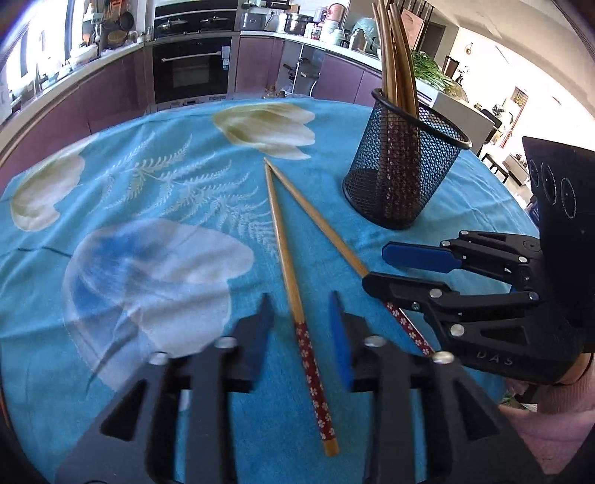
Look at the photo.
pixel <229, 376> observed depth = 64 millimeters
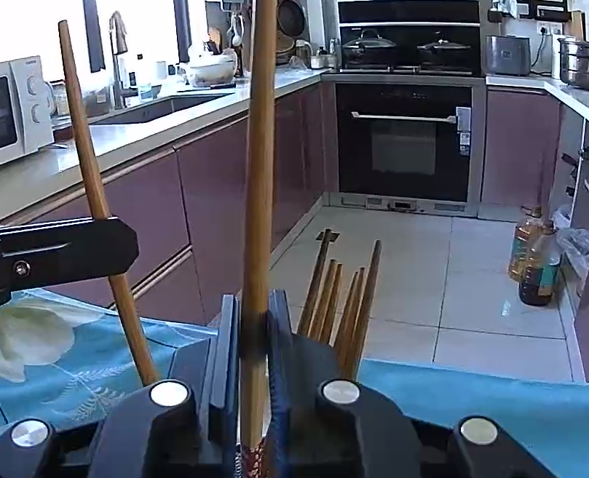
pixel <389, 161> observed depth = 2442 millimeters
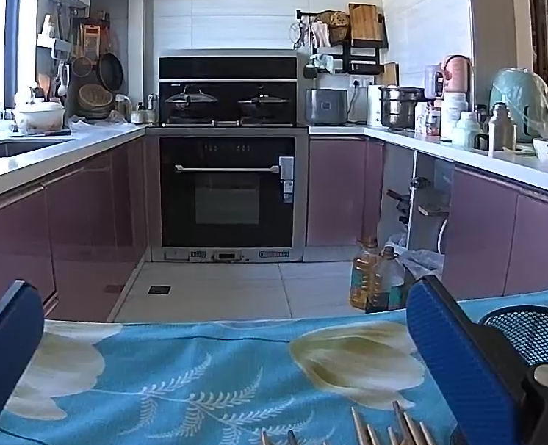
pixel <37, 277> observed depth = 1036 millimeters
